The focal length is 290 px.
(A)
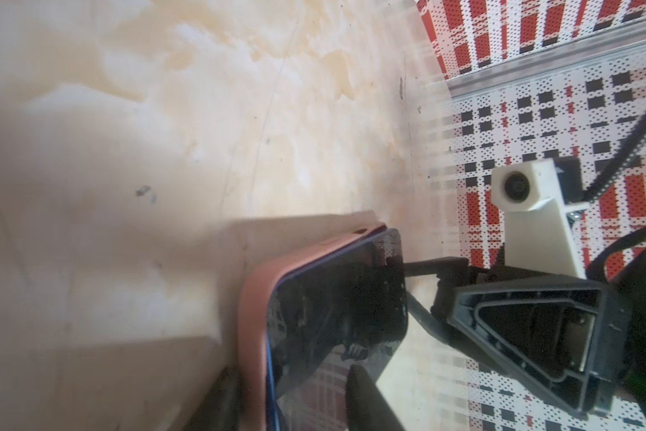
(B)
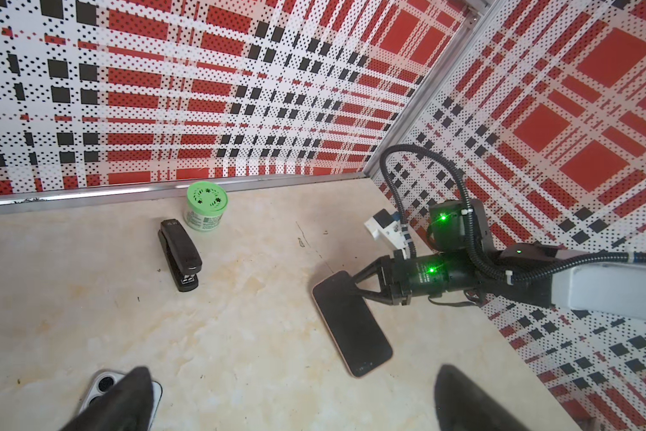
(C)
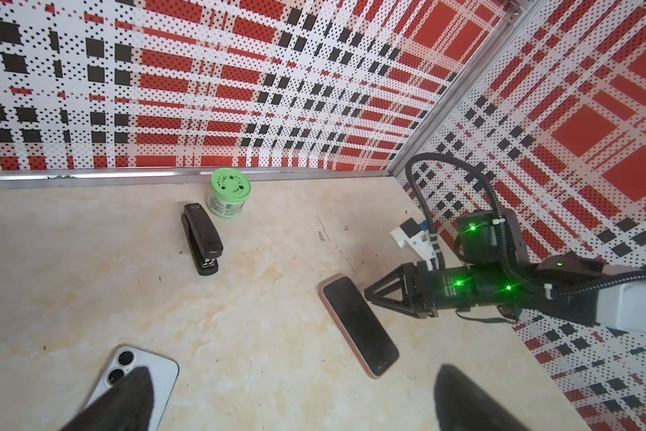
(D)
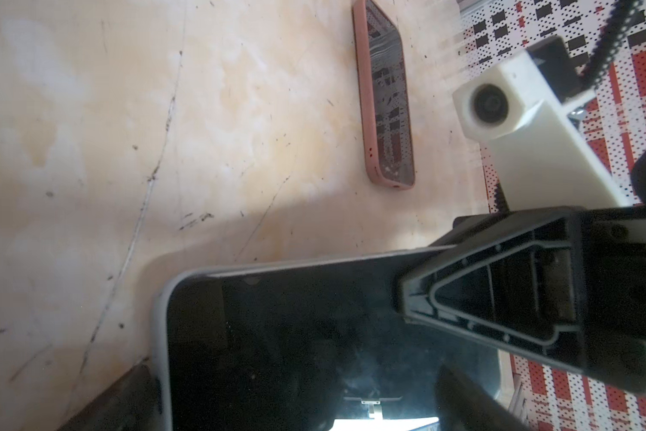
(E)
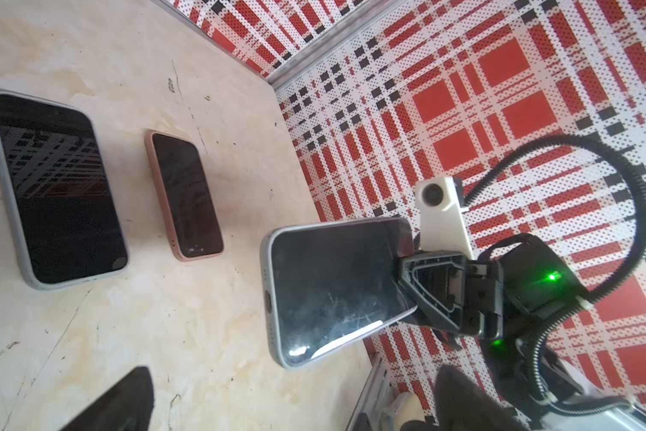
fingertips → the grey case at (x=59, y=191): 24.5 centimetres
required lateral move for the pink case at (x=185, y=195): left
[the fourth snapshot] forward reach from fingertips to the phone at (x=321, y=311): 2.8 centimetres
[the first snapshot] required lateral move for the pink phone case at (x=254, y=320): left
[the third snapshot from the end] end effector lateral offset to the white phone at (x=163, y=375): 14.1 centimetres left
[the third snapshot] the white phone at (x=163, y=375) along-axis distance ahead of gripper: 15.3 centimetres
